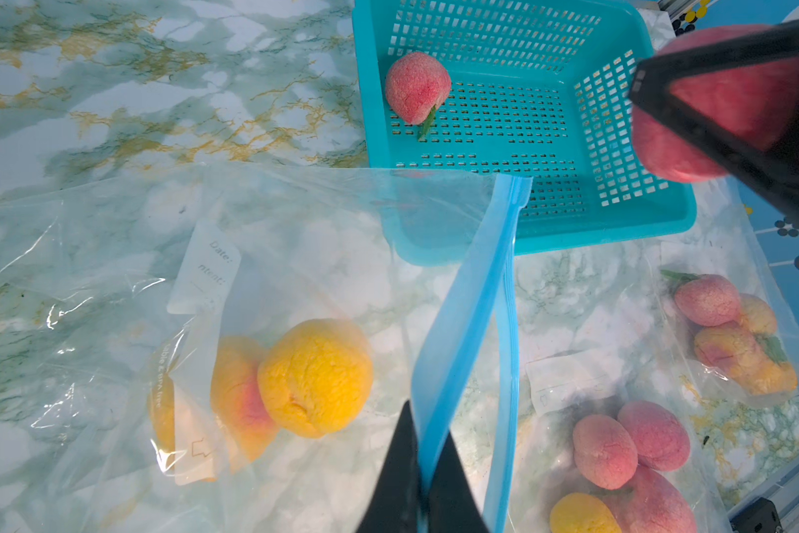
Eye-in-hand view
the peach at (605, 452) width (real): 6.0 cm.
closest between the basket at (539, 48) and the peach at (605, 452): The peach.
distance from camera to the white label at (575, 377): 39.2 cm.
